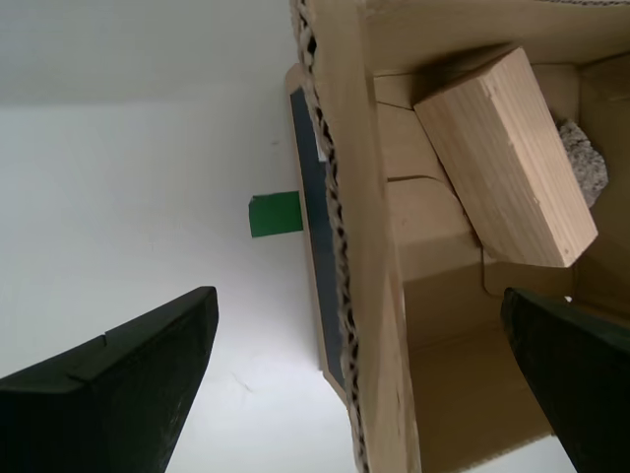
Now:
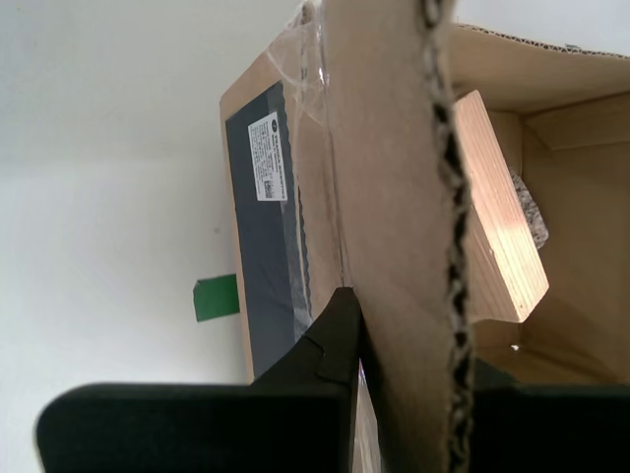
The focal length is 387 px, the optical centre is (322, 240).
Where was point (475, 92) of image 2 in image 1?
[519, 49]
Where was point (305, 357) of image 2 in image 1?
on the gripper
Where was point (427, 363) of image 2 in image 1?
on the gripper
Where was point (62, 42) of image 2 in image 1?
[161, 39]
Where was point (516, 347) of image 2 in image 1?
[569, 298]
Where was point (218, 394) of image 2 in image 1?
on the gripper
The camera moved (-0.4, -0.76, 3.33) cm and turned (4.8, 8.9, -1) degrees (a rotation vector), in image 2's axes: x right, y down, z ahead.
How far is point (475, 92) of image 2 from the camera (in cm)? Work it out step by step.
Same point in image 1: (519, 49)
Lens distortion: small
Corrected for the turn = (519, 49) rotated by (-4.8, -8.9, 1) degrees = (446, 101)
Disparity in x = 446 - 475 = -29 px
Pixels from centre = 446 - 322 = 124 px
Depth = (focal length × move right - pixels from centre × move ahead) / disparity = (387 × (-0.4) - 124 × 3.33) / (-29) = (-154.8 - 412.92) / (-29) = -567.72 / (-29) = 19.6 cm
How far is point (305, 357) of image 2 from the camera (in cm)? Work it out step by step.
Same point in image 1: it moves with the camera, so can't triangulate
Depth ≈ 6.5 cm
